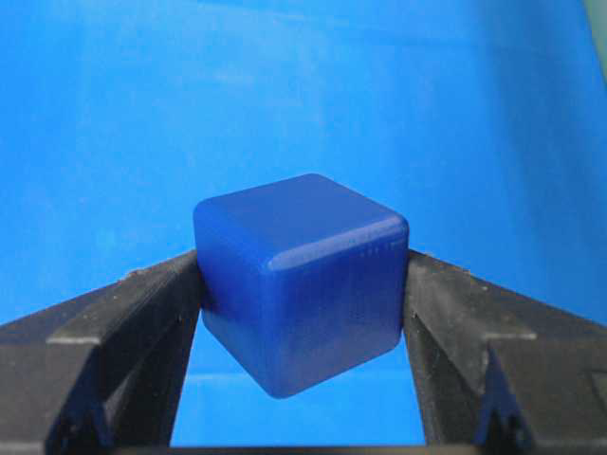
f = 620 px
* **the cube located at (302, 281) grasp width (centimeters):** 5
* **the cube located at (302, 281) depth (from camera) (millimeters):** 119
